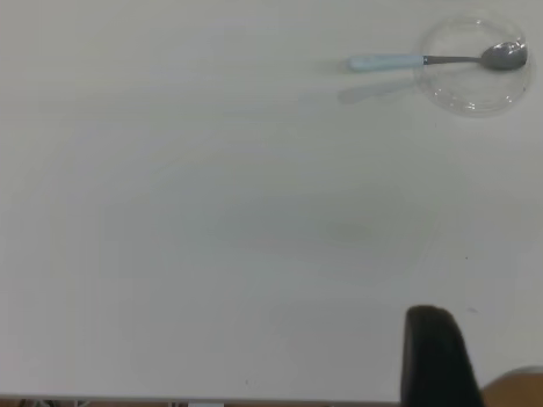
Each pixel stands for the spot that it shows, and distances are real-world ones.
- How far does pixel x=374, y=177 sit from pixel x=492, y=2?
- Around 7.4 in.
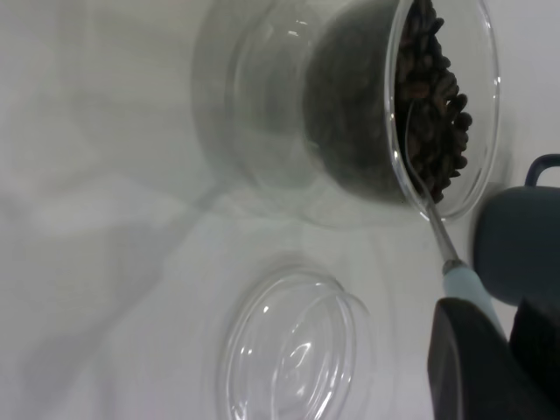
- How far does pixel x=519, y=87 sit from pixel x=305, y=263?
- Around 12.2 in.
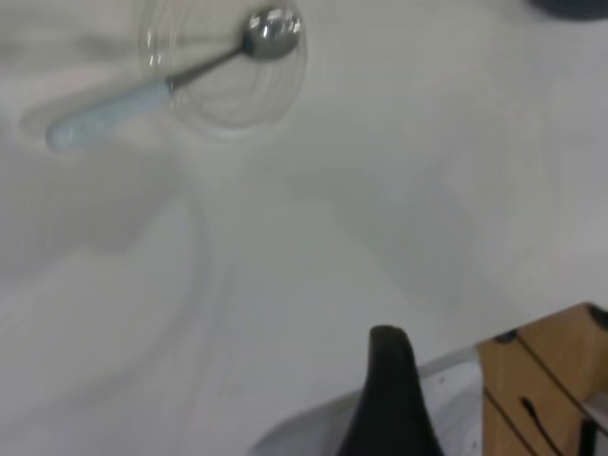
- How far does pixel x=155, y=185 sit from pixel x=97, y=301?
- Around 2.7 in.
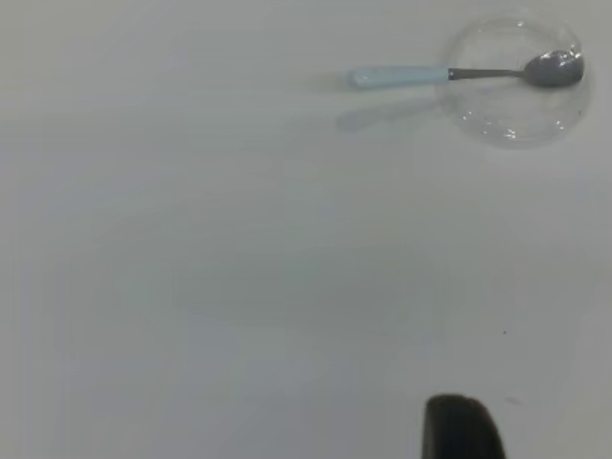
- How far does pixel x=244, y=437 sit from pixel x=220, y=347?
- Around 2.0 in.
